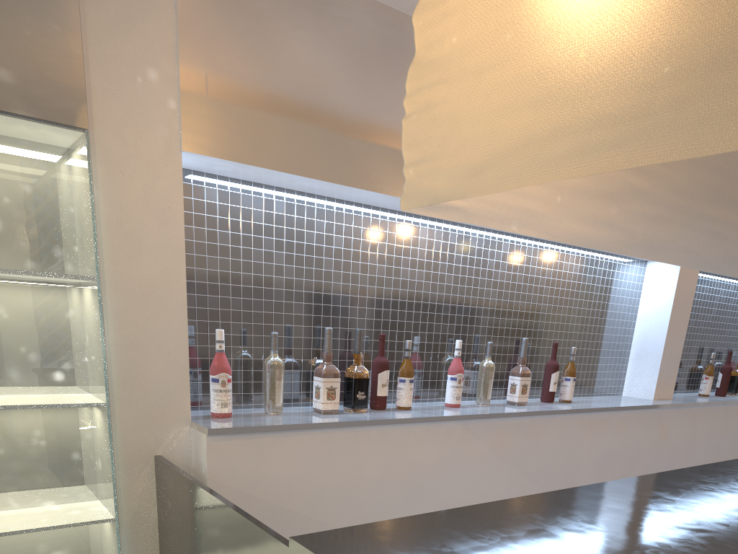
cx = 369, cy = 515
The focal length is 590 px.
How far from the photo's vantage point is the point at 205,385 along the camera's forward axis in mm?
1311

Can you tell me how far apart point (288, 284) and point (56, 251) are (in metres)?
0.52

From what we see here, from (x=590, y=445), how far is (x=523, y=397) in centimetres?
29

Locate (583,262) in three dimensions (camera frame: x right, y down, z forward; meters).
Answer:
(0.69, -0.81, 1.91)

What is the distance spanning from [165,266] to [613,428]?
1.44 m

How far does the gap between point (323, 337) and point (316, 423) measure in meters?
0.31

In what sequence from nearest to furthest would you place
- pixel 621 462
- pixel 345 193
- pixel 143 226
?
pixel 143 226
pixel 345 193
pixel 621 462

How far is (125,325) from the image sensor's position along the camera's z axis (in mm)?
1068

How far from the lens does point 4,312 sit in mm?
949

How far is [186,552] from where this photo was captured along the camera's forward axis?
108 cm

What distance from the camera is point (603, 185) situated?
0.84m

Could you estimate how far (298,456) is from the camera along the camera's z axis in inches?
49.5

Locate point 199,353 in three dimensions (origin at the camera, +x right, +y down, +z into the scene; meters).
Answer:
(-0.37, -0.35, 1.28)

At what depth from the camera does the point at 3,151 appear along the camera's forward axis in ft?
2.93

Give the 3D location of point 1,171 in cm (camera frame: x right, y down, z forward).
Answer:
(-56, -52, 90)

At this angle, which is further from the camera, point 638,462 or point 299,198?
point 638,462

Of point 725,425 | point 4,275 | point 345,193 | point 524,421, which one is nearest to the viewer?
point 4,275

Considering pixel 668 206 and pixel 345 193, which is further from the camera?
pixel 345 193

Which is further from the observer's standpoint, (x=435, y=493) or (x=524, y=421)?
(x=524, y=421)

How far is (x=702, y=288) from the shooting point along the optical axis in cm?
236

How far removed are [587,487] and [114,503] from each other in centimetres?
88

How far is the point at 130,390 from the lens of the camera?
43.5 inches

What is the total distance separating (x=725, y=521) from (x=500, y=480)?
781 mm
